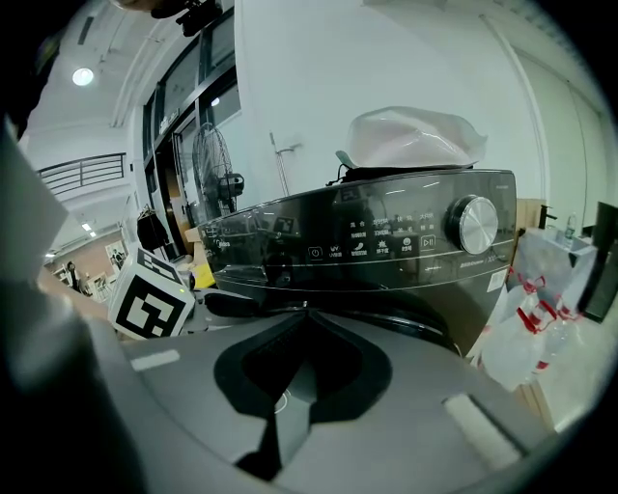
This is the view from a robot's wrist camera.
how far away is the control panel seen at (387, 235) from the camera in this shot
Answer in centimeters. About 15.2 cm
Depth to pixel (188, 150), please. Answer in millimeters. About 1563 mm
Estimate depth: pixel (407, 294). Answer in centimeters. About 16.4 cm
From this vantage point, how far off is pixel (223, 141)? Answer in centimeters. About 134.5 cm
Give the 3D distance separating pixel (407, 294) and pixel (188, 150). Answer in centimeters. About 272.5 cm
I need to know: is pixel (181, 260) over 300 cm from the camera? No
